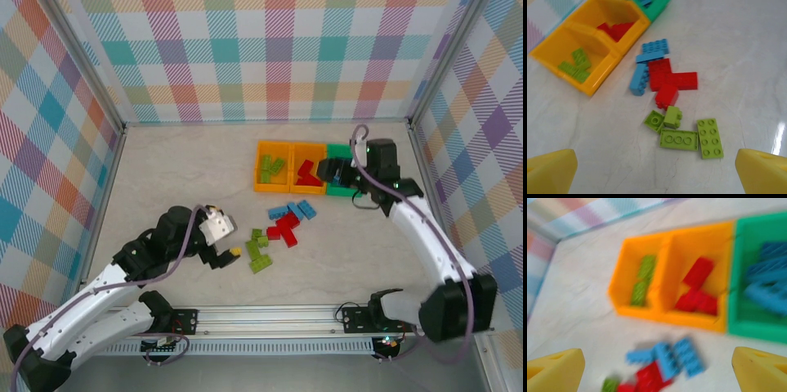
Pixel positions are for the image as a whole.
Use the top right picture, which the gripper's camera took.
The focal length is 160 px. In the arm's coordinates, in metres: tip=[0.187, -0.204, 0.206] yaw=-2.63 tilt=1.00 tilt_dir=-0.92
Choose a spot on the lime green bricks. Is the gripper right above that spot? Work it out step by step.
Lime green bricks: at (689, 135)
Where the gripper would land: (681, 178)
Offset right in the picture ≈ 0.021 m
Offset up in the picture ≈ 0.066 m
Picture right, in the arm's axes = (cos(yaw), sin(yaw)) = (cos(-2.63), sin(-2.63)) = (-0.872, -0.490)
Picture up, in the arm's axes = (-sin(yaw), cos(yaw)) = (0.490, -0.872)
Move = offset right · picture right + offset up · picture up = 0.021 · (-0.872, -0.490) + 0.066 · (0.490, -0.872) = (0.014, -0.068) m
New position = tip + move = (0.187, -0.204) + (0.014, -0.068) = (0.201, -0.272) m
Distance to move = √(0.014² + (-0.068)²) = 0.069 m
Lined up (within 0.02 m)? 0.069 ≥ 0.02, so no
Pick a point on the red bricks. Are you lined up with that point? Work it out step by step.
Red bricks: at (671, 78)
Where the gripper would land: (681, 178)
Offset right in the picture ≈ -0.002 m
Offset up in the picture ≈ 0.180 m
Picture right, in the arm's axes = (cos(yaw), sin(yaw)) = (cos(-2.63), sin(-2.63)) = (-0.872, -0.490)
Picture up, in the arm's axes = (-sin(yaw), cos(yaw)) = (0.490, -0.872)
Move = offset right · picture right + offset up · picture up = -0.002 · (-0.872, -0.490) + 0.180 · (0.490, -0.872) = (0.090, -0.156) m
New position = tip + move = (0.187, -0.204) + (0.090, -0.156) = (0.277, -0.360) m
Distance to move = √(0.090² + (-0.156)²) = 0.180 m
Lined up (within 0.02 m)? 0.180 ≥ 0.02, so no
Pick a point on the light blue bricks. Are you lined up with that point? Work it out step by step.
Light blue bricks: at (648, 60)
Where the gripper would land: (681, 178)
Offset right in the picture ≈ -0.047 m
Offset up in the picture ≈ 0.231 m
Picture right, in the arm's axes = (cos(yaw), sin(yaw)) = (cos(-2.63), sin(-2.63)) = (-0.872, -0.490)
Picture up, in the arm's axes = (-sin(yaw), cos(yaw)) = (0.490, -0.872)
Move = offset right · picture right + offset up · picture up = -0.047 · (-0.872, -0.490) + 0.231 · (0.490, -0.872) = (0.154, -0.178) m
New position = tip + move = (0.187, -0.204) + (0.154, -0.178) = (0.341, -0.382) m
Distance to move = √(0.154² + (-0.178)²) = 0.235 m
Lined up (within 0.02 m)? 0.235 ≥ 0.02, so no
